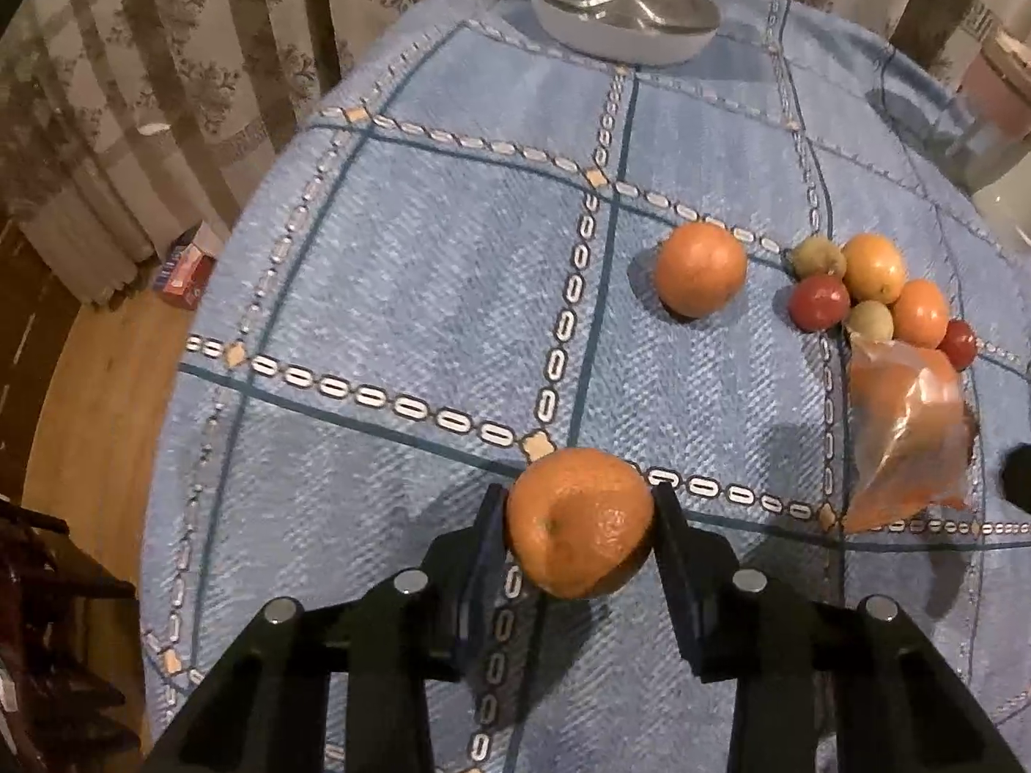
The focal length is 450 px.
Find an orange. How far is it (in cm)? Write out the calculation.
Position in the image: (577, 506)
Endpoints: (506, 523), (651, 523)
Size in the image = 651 - 506 = 145 px
Physical size ~ 3.6 cm
Depth = focal length * physical size / size in the image = 450 * 3.6 / 145 = 11.2 cm
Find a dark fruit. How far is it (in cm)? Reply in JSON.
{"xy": [818, 305], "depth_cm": 18.4}
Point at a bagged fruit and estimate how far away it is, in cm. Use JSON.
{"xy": [915, 430], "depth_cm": 14.7}
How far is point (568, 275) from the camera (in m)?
0.181
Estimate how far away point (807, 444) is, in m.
0.177
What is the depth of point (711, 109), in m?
0.249
